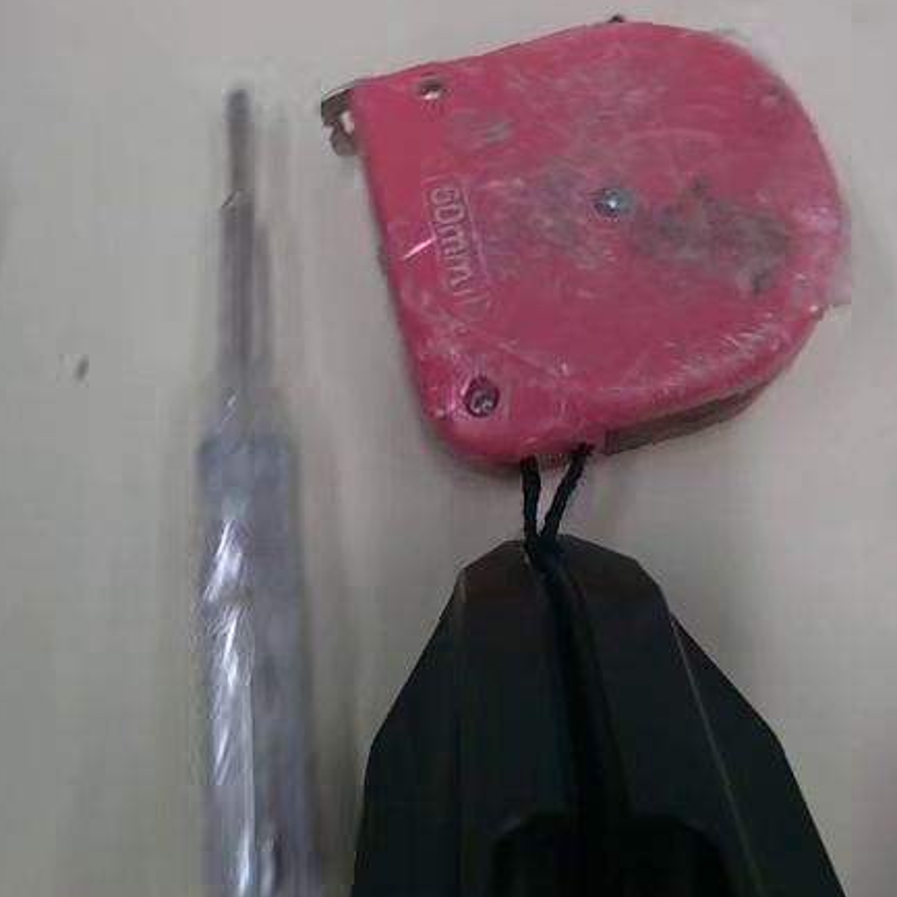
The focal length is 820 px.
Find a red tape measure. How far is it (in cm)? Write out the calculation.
Pixel: (610, 230)
Opposite edges: (392, 298), (826, 152)
Apparent span = sqrt((826 - 392)^2 + (298 - 152)^2) = 458 px
Actual span: about 6.0 cm
Distance = focal length * actual span / apparent span = 820 * 6.0 / 458 = 10.7 cm
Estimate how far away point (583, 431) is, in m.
0.096
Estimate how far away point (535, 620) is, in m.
0.075
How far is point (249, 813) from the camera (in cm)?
9.6
